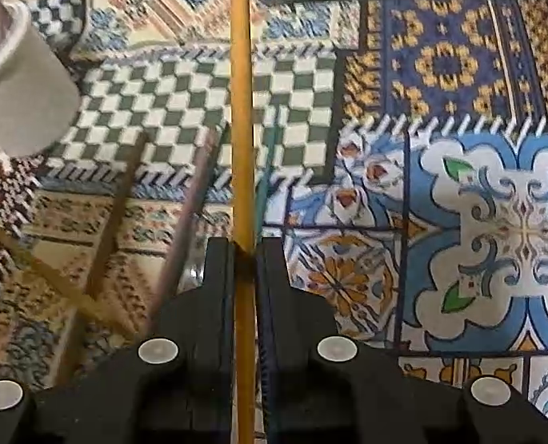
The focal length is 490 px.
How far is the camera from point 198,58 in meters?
0.351

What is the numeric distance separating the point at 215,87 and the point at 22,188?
0.166 m

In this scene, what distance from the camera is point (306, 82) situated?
321 mm

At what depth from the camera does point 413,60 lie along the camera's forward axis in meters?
0.312

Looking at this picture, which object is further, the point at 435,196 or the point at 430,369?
the point at 435,196

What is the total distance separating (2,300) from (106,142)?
5.38 inches

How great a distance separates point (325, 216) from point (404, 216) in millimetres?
44

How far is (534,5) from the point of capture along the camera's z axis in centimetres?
30.9

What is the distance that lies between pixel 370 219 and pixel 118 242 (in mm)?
153

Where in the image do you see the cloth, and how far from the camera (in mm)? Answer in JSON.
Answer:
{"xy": [514, 212], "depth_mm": 250}

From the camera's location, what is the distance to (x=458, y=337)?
233 millimetres

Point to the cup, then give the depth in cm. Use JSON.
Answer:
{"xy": [5, 87], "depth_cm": 28.4}

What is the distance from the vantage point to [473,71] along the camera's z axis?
29.6 centimetres

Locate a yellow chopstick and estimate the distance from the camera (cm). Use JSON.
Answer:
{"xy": [240, 101], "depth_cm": 13.9}

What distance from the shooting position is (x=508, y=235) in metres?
0.245

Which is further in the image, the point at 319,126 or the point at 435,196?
the point at 319,126

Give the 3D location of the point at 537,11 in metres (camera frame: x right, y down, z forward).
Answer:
(0.202, -0.147, 0.307)

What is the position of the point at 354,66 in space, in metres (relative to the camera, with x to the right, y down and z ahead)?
(0.056, -0.104, 0.320)

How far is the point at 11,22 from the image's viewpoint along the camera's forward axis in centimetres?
30.6

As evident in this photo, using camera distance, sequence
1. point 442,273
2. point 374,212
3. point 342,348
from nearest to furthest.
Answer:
point 342,348 < point 442,273 < point 374,212
